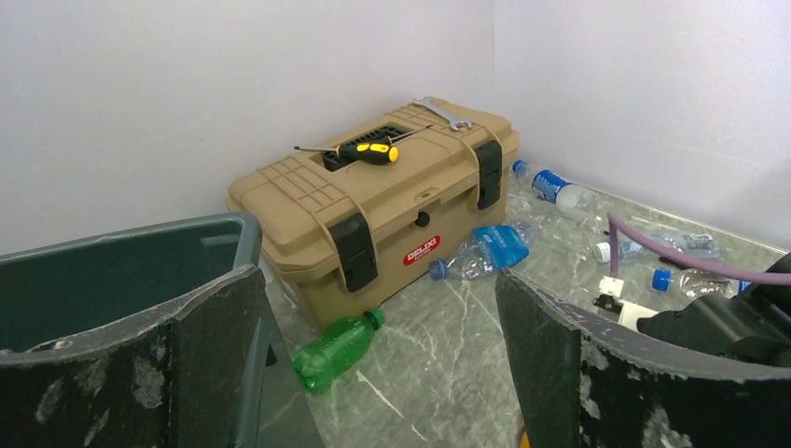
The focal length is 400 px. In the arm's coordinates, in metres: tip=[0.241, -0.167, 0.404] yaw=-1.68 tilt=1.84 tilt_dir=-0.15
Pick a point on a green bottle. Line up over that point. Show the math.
Green bottle: pixel (334, 350)
Where the gripper would land: below the image
Offset right in the image: about -0.130 m
Offset up in the image: about 0.240 m
Image right, in the arm's axes = (cos(yaw), sin(yaw)) = (cos(-1.68), sin(-1.68)) = (-0.109, -0.994)
Image up, in the arm's axes = (-sin(yaw), cos(yaw)) = (0.994, -0.109)
Move = offset right * image right + offset up * image up = -0.130 * (-0.109, -0.994) + 0.240 * (0.994, -0.109) = (0.253, 0.103) m
New position = tip + move = (0.241, -0.167) + (0.253, 0.103) = (0.494, -0.064) m
Distance to move = sqrt(0.253^2 + 0.103^2) = 0.273 m
Lined up before the move (within 0.02 m)? 0.273 >= 0.02, so no
